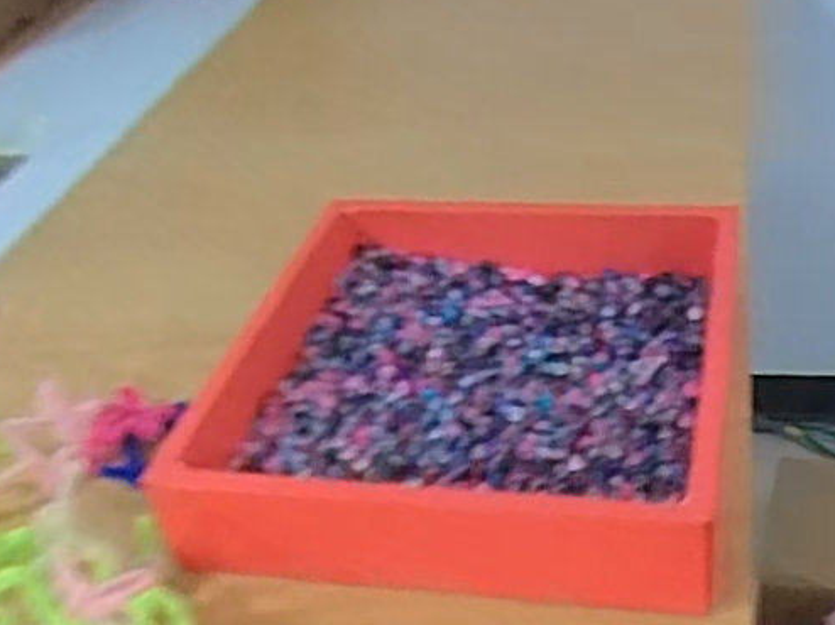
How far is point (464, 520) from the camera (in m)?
0.485
